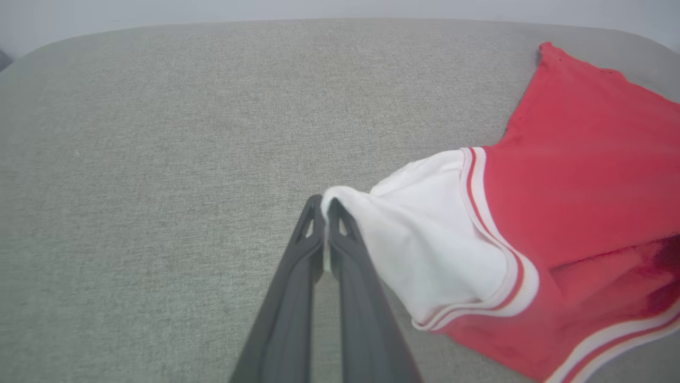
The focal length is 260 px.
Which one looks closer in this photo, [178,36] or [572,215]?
[572,215]

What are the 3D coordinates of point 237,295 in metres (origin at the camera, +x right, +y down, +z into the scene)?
(-0.060, 0.066, 0.151)

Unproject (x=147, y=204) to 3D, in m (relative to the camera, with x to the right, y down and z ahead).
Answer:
(-0.134, 0.014, 0.177)

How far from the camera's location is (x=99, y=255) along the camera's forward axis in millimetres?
157

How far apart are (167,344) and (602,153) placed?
35.1cm

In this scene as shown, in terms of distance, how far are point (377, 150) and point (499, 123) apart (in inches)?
4.99

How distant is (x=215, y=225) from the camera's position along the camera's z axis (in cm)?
17.2

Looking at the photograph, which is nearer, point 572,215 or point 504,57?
point 572,215

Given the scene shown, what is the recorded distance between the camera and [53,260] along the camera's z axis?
15.3 centimetres

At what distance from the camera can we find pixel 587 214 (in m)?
0.180

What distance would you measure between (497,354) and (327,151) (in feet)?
0.564

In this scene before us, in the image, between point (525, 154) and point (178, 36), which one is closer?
point (525, 154)

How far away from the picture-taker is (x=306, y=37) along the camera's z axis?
0.330m

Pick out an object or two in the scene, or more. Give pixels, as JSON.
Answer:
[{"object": "white sleeve", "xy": [424, 249]}]

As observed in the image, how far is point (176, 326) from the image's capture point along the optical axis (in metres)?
0.141

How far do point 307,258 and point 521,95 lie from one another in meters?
0.307

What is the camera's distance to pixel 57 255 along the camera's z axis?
155 millimetres

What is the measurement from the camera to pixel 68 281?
14.7 centimetres
